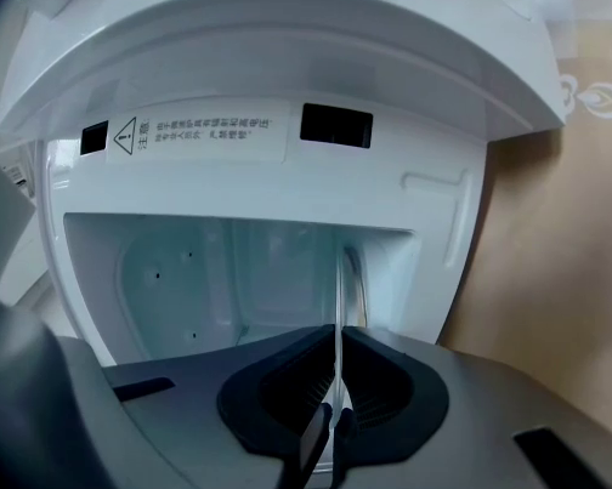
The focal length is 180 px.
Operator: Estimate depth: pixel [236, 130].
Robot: Around 1.9 inches
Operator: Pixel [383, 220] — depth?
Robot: Around 2.3 inches
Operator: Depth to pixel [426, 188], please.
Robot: Around 2.1 inches
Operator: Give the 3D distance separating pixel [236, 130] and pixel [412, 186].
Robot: Around 2.3 inches
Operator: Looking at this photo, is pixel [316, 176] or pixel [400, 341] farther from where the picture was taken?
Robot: Pixel [400, 341]
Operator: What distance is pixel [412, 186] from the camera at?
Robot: Around 2.1 inches
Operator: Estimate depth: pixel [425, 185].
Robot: Around 2.1 inches
